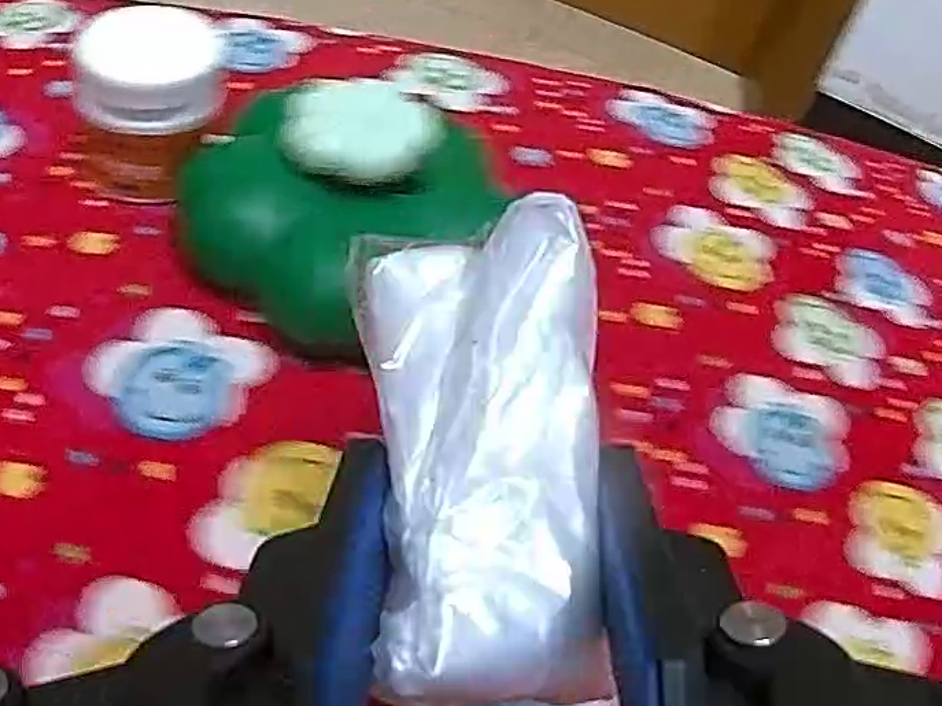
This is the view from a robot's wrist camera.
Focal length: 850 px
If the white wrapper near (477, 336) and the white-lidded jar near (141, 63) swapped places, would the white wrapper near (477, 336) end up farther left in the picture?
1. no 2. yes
2
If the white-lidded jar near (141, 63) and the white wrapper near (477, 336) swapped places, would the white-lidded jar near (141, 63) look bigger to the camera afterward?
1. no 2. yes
2
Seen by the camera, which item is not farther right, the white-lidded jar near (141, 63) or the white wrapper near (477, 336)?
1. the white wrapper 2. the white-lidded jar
2
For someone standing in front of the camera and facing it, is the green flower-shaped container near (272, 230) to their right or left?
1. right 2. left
1
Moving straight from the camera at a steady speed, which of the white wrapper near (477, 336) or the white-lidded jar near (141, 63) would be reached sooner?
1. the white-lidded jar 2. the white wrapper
2
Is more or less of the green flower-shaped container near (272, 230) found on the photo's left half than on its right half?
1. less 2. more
2
